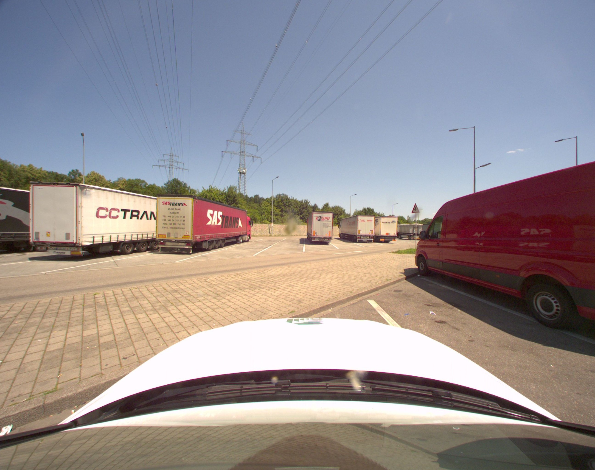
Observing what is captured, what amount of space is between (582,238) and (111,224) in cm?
1837

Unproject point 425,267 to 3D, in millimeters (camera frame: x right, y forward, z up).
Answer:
(4366, 7816, -1157)

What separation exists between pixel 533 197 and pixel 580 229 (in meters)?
0.96

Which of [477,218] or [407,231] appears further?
[407,231]

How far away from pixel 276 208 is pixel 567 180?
52174 mm

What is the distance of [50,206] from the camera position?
1141 cm

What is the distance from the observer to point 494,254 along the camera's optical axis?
467 cm

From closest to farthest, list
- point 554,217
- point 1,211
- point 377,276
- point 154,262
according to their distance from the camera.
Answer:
point 554,217 → point 377,276 → point 154,262 → point 1,211

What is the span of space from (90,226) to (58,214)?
135cm

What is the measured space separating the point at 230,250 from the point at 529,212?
17.5 metres

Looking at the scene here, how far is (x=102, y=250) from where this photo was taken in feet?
41.3

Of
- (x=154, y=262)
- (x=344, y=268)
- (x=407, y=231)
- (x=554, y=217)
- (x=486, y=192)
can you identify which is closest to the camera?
(x=554, y=217)

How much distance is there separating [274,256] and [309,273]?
286 inches

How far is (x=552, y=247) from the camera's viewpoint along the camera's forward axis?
3510 mm

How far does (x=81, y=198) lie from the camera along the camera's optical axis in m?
11.5

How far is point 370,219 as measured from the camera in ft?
105

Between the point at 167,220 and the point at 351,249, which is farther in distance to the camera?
the point at 351,249

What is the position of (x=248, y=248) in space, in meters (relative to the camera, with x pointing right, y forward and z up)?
(-4.95, 20.63, -1.36)

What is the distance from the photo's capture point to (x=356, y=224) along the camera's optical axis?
3188 centimetres

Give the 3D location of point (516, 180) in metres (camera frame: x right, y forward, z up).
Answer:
(4.18, 4.34, 1.02)

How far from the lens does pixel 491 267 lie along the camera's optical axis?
15.7 feet

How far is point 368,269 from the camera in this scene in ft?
28.2

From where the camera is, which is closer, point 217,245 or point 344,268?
point 344,268
